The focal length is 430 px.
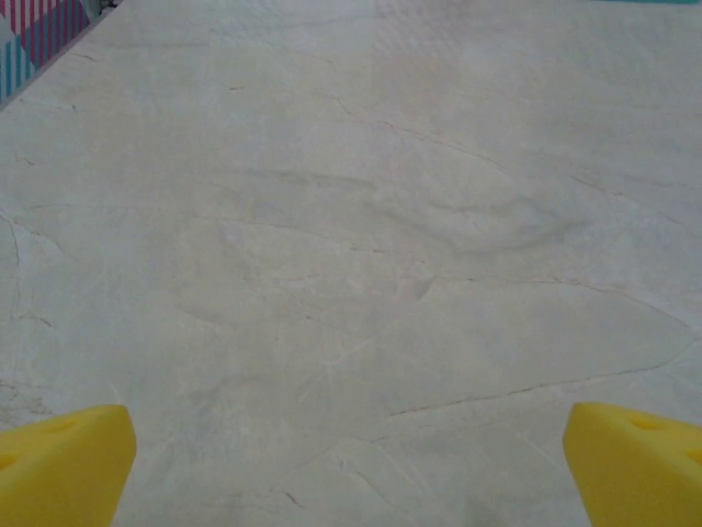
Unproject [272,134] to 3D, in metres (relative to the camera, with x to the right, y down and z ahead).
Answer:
(-0.040, -0.071, 0.236)

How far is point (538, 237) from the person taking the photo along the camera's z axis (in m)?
0.188

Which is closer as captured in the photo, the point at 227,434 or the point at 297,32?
the point at 227,434

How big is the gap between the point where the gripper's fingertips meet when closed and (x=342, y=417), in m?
0.053

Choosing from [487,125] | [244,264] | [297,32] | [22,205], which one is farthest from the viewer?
[297,32]

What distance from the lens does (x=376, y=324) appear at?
0.164 meters

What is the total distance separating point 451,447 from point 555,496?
1.28 inches

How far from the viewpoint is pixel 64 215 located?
0.202 meters

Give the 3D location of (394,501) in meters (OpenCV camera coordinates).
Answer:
(0.015, 0.071, 0.128)

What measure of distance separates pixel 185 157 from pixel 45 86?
12.9cm

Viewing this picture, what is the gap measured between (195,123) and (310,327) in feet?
0.490

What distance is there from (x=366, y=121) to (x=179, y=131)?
10.5 cm

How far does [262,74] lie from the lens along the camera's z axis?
10.76 inches

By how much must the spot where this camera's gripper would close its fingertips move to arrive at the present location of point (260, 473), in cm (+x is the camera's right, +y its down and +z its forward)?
(-2.7, 3.0, 4.1)

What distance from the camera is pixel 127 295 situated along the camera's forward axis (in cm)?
17.4

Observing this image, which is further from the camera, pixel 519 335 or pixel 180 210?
pixel 180 210

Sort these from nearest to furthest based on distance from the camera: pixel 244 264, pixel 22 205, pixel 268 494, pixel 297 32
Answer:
pixel 268 494 < pixel 244 264 < pixel 22 205 < pixel 297 32

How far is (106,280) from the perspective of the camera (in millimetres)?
179

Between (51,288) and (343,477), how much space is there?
0.463 feet

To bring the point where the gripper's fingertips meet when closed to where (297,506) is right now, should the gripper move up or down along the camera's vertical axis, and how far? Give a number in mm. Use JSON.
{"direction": "down", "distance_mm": 37}

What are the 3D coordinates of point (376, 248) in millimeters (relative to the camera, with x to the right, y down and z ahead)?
(14, -7, 186)

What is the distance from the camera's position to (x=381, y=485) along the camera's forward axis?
13.0 cm

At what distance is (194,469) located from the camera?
0.134 meters

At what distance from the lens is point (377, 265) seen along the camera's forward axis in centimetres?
18.0

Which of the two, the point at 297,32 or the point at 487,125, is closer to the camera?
the point at 487,125

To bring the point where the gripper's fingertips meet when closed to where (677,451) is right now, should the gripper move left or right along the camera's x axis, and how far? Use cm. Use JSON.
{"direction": "right", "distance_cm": 5.2}

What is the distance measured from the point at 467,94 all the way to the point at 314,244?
0.143 metres
